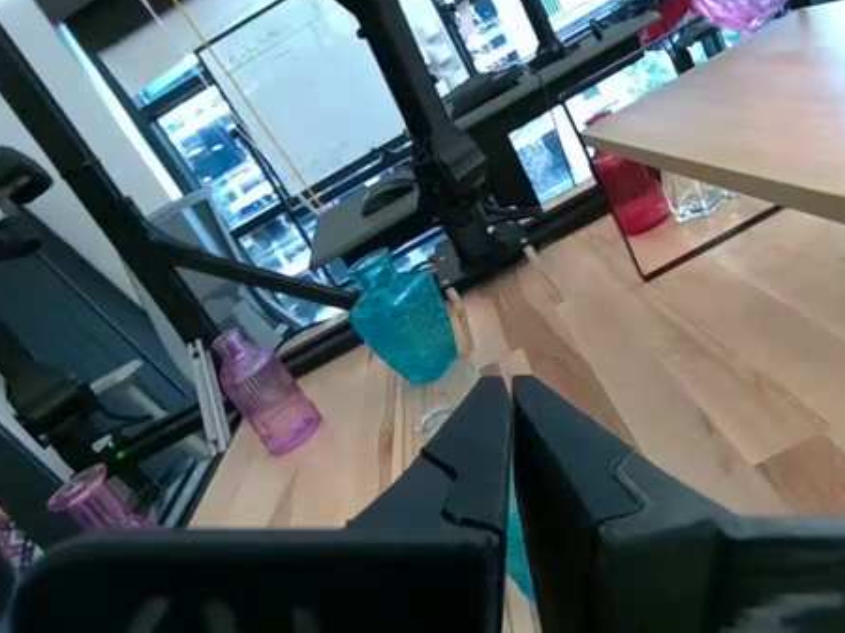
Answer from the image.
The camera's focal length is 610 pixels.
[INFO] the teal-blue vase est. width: 0.087m
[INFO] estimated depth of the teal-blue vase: 0.556m
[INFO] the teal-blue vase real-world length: 0.133m
